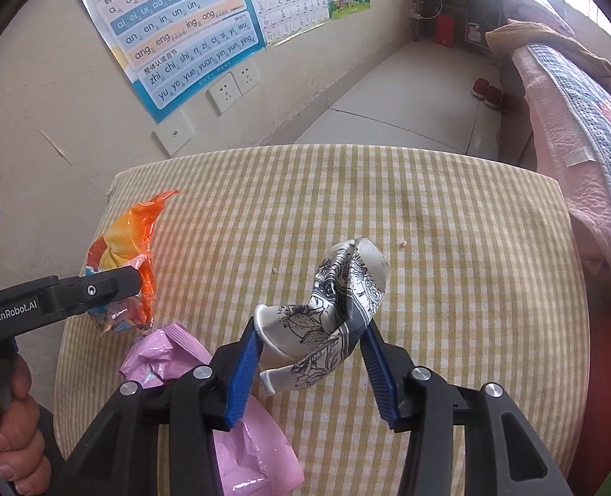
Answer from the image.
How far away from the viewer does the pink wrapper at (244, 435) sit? 0.098 m
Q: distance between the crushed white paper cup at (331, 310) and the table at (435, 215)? 0.125 m
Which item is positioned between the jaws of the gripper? A crumpled white patterned paper cup
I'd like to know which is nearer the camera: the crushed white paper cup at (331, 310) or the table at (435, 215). the crushed white paper cup
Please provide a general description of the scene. The scene shows a table with a checked beige and white surface, on which there are crumpled pieces of litter, including orange and pink wrappers. A wall with printed posters and electrical sockets stands behind the table, and a bed with pink bedding is visible in the background at the right.
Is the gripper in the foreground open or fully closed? The gripper is partly open, with a gap between its two jaws.
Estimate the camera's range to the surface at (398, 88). 1.006 m
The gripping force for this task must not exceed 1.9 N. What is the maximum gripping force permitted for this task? The maximum permitted gripping force is 1.9 N.
